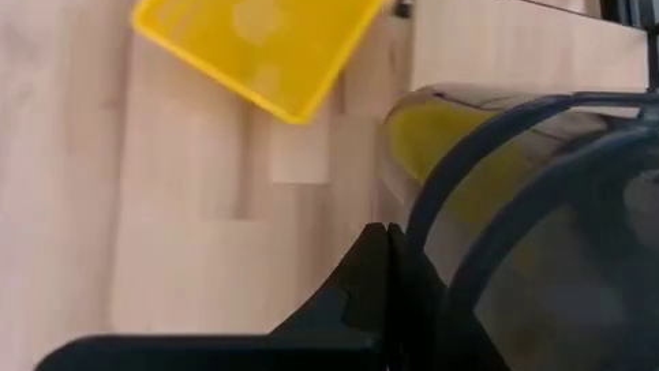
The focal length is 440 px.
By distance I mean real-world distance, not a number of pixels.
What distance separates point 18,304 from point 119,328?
0.058m

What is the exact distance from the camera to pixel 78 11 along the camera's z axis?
11.76 inches

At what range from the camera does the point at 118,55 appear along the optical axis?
301mm

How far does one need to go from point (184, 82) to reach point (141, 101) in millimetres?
31

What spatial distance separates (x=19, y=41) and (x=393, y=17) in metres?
0.259

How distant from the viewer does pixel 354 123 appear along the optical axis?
328 mm

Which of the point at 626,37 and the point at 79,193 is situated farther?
the point at 626,37

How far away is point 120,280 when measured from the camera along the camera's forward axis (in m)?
0.286

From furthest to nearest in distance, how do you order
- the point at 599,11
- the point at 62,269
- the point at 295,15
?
the point at 599,11 → the point at 295,15 → the point at 62,269

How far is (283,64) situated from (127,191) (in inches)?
5.34

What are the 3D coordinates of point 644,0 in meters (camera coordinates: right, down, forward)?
(0.294, -0.172, 0.383)

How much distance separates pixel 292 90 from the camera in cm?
32.0

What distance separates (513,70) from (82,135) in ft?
0.976

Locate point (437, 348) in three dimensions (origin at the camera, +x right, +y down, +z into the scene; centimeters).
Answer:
(1.9, 2.9, 7.9)

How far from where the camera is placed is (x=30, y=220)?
0.281m

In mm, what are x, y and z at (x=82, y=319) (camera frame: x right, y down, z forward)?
(-149, 81, 280)

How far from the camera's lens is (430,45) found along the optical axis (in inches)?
11.83

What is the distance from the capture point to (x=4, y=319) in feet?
0.894

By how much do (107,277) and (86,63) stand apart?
0.140 m

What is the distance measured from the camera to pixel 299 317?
0.064 m

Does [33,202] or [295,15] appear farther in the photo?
[295,15]

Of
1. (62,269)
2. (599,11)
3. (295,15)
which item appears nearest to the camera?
(62,269)
